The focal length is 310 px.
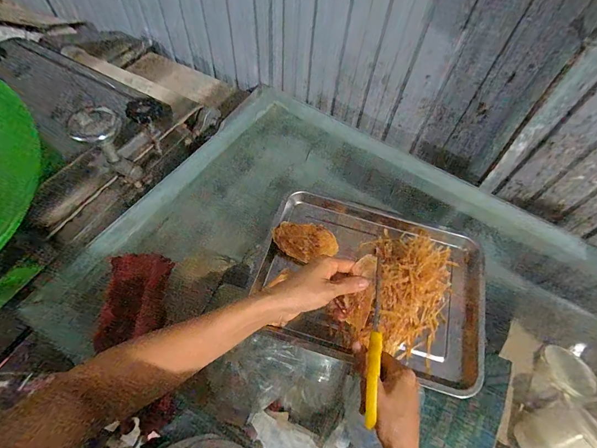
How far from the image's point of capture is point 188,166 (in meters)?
0.659

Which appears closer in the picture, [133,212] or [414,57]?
[133,212]

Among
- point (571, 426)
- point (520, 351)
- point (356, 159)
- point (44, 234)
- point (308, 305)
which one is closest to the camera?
point (308, 305)

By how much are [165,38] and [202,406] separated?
1174 millimetres

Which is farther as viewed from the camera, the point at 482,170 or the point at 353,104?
the point at 353,104

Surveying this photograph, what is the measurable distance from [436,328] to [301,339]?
0.224 meters

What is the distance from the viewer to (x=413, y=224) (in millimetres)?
627

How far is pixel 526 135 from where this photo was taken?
628 mm

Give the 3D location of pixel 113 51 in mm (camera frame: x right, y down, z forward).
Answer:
(-571, -531, 1012)

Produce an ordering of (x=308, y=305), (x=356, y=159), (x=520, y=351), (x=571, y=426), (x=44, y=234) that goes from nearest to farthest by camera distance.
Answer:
1. (x=308, y=305)
2. (x=44, y=234)
3. (x=356, y=159)
4. (x=571, y=426)
5. (x=520, y=351)

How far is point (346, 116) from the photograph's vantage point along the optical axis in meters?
0.943

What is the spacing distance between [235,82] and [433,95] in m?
0.641

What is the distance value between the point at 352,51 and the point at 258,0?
279 mm

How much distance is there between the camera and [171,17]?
1051mm

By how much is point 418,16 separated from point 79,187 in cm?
75.9

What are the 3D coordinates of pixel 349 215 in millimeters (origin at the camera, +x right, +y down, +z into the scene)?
(106, -14, 630)

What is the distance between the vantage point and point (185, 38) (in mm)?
1070

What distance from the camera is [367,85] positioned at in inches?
33.25

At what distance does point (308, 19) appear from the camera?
0.795m

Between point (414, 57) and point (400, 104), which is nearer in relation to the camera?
point (414, 57)

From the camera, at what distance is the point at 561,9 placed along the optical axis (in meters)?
0.552

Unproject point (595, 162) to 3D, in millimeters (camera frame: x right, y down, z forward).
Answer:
(669, -135, 689)

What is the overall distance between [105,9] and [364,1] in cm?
92.7
